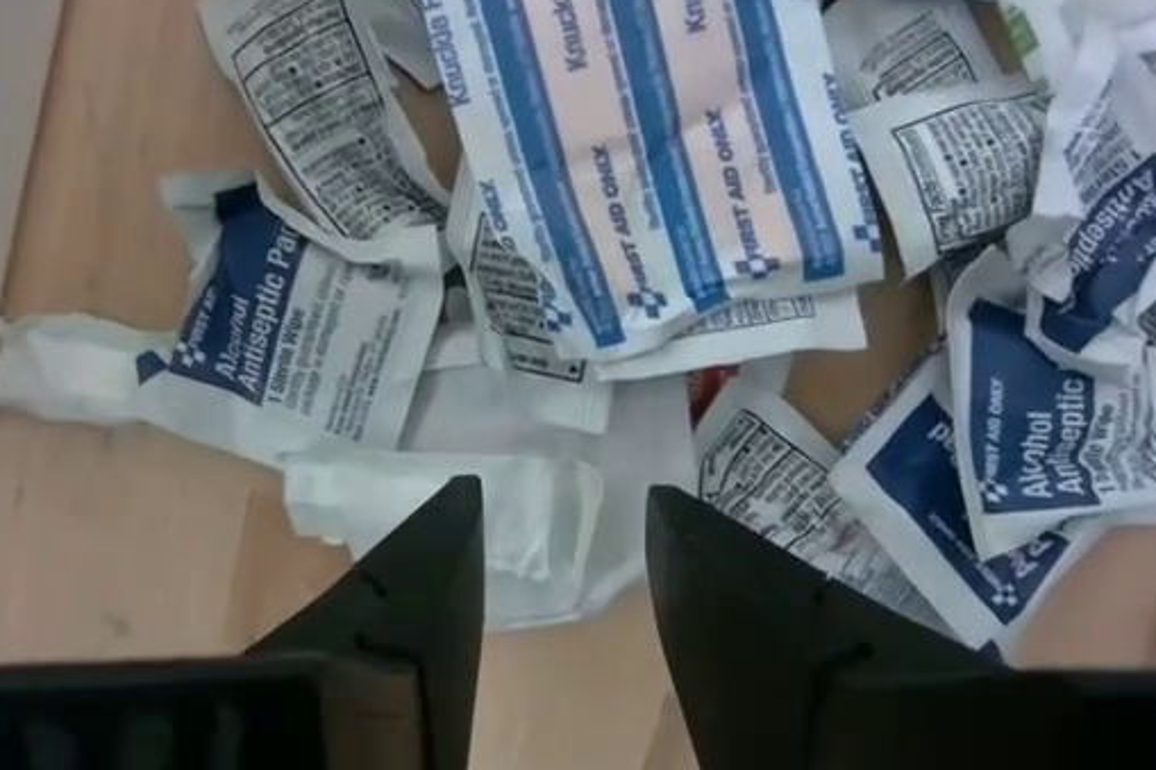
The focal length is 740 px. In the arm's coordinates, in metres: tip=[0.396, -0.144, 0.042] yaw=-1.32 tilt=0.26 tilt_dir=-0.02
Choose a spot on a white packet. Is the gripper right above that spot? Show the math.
White packet: pixel (537, 480)
Where the gripper would land: (558, 487)
Offset right in the image ~ -0.004 m
Offset up in the image ~ 0.002 m
Image right, in the arm's axes = (cos(yaw), sin(yaw)) = (cos(-1.32), sin(-1.32)) = (0.248, -0.969)
Image up, in the arm's axes = (-sin(yaw), cos(yaw)) = (0.969, 0.248)
Move = offset right * image right + offset up * image up = -0.004 * (0.248, -0.969) + 0.002 * (0.969, 0.248) = (0.001, 0.004) m
Target = tip + move = (0.396, -0.144) + (0.001, 0.004) = (0.397, -0.140) m
Length of the move = sqrt(0.001**2 + 0.004**2) = 0.004 m
Lined up (within 0.02 m)? 0.004 < 0.02, so yes
